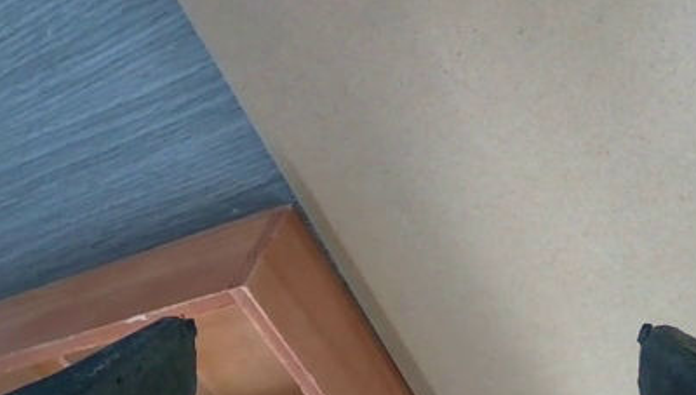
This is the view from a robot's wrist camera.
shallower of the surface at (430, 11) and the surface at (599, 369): the surface at (430, 11)
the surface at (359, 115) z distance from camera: 9.8 in
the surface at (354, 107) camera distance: 9.8 in
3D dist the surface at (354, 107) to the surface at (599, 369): 5.5 in
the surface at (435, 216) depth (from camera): 10.4 in
